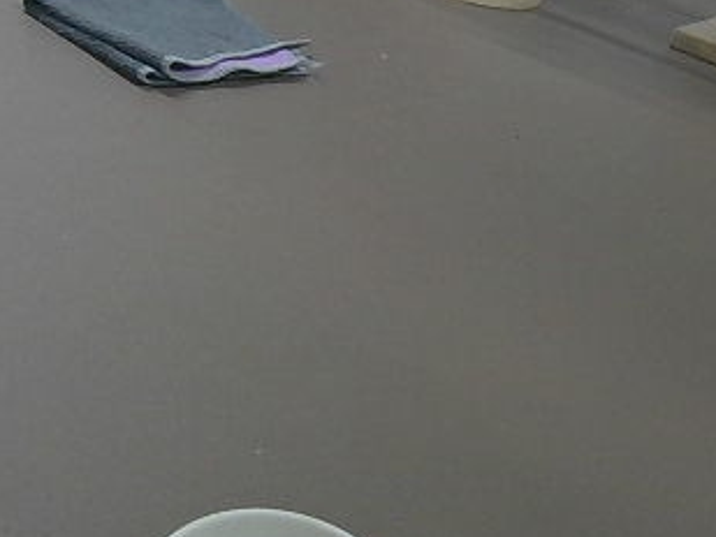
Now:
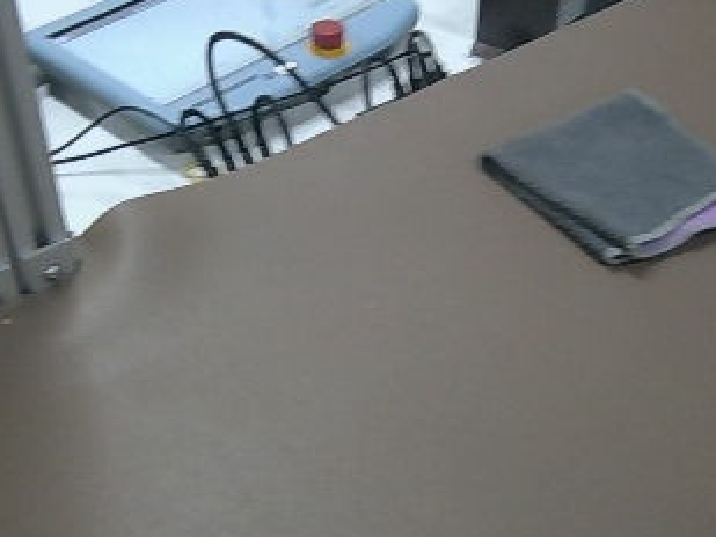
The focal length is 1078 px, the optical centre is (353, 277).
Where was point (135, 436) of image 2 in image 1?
out of view
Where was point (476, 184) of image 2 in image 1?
[18, 20]
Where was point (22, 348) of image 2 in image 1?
out of view
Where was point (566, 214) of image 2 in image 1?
[105, 43]
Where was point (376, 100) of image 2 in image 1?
out of view
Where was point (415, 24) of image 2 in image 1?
out of view
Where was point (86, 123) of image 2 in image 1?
out of view
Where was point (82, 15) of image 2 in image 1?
out of view
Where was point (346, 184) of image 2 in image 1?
out of view
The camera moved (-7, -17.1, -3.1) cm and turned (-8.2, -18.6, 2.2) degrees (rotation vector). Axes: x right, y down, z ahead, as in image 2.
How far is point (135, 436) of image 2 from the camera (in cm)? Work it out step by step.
Match in image 1: out of view, so can't triangulate
Depth: about 47.8 cm
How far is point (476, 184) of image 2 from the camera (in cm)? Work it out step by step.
Match in image 1: (18, 20)
Lens distortion: small
Without the rotation = (18, 20) rotated by (8.2, 18.6, -2.2) degrees = (360, -128)
Parallax in y = -128 - 184 = -312 px
Pixels from centre = -128 - 277 = -405 px
Depth = (focal length * move down - pixels from centre * move ahead) / parallax = (1078 * (-17.1) - (-405) * (-3.1)) / (-312) = (-18433.8 - 1255.5) / (-312) = -19689.3 / (-312) = 63.1 cm
